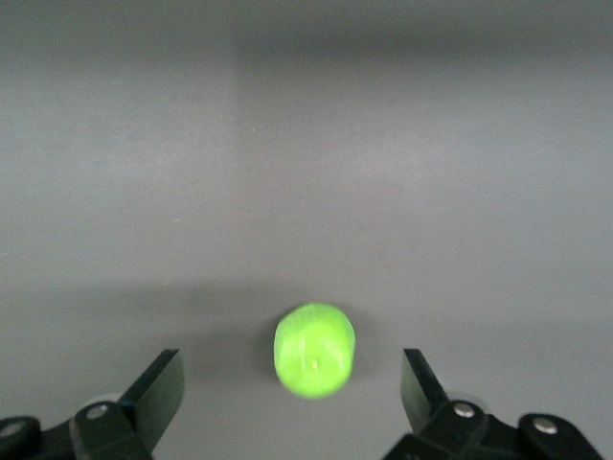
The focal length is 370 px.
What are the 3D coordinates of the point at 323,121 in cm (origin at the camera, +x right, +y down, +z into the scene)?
(1.3, -10.4, 34.8)

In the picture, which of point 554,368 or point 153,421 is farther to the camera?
point 554,368

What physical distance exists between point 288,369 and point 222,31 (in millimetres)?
307

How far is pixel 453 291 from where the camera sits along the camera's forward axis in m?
0.359

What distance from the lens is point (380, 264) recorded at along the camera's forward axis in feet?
1.174

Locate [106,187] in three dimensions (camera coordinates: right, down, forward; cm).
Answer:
(-19.4, -4.2, 35.4)

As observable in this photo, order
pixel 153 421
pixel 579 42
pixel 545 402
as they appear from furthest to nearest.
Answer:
pixel 545 402
pixel 579 42
pixel 153 421

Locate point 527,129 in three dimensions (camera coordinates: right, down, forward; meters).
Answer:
(0.207, -0.096, 0.348)

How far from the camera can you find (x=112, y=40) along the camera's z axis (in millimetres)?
344

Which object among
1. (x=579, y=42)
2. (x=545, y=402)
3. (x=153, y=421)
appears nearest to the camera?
(x=153, y=421)

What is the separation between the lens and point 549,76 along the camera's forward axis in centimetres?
34.4

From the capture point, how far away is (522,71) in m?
0.344

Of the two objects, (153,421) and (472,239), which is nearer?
(153,421)

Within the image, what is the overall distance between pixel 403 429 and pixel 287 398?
0.121 m

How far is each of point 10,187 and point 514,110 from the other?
0.488 metres

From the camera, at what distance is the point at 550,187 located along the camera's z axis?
1.154 feet

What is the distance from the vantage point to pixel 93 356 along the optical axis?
36.6 centimetres

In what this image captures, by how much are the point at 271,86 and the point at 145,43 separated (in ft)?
0.411

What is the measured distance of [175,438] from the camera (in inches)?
14.61

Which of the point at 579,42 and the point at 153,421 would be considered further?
the point at 579,42

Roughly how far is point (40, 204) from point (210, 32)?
232mm

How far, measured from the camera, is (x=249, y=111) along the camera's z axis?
348 mm

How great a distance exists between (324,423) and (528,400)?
0.673ft
